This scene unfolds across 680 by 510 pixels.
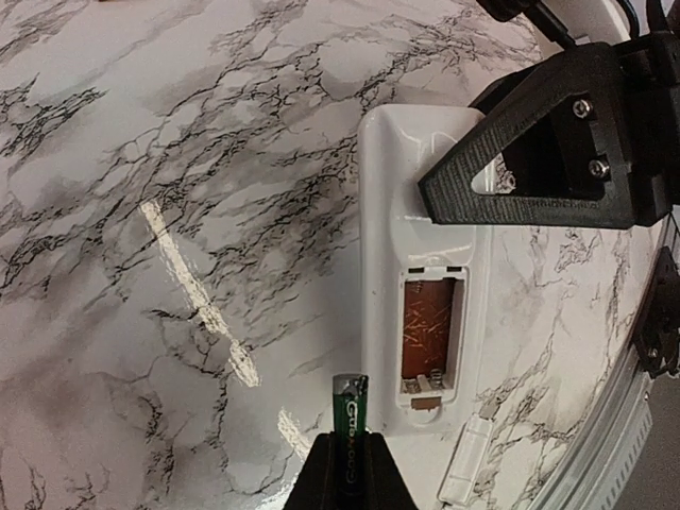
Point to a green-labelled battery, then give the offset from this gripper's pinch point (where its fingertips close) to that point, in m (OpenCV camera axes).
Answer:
(350, 402), offset (0.000, -0.017, -0.005)

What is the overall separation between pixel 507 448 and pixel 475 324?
139 millimetres

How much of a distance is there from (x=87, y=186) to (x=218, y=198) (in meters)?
0.072

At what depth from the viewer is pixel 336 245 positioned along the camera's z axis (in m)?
0.191

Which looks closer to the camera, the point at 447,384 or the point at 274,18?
the point at 447,384

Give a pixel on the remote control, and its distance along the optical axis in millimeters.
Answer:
[385,244], 117 millimeters

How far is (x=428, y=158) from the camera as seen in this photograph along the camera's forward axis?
4.31 inches

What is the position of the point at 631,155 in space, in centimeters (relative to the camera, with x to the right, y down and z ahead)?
(9.8, -3.7, 9.3)

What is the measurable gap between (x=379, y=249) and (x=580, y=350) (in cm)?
23.6

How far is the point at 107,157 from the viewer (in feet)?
0.512

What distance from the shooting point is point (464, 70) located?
278 mm

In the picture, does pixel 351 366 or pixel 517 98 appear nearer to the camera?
pixel 517 98

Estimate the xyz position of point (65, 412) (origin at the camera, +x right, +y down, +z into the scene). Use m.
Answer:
(-0.130, 0.070, 0.121)

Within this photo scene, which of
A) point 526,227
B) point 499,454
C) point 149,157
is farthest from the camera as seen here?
point 526,227

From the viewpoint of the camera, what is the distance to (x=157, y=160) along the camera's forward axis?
16.6cm

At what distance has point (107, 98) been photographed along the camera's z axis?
162 mm

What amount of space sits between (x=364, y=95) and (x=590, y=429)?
321 millimetres

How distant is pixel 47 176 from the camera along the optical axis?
0.141 metres

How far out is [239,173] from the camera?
181 millimetres
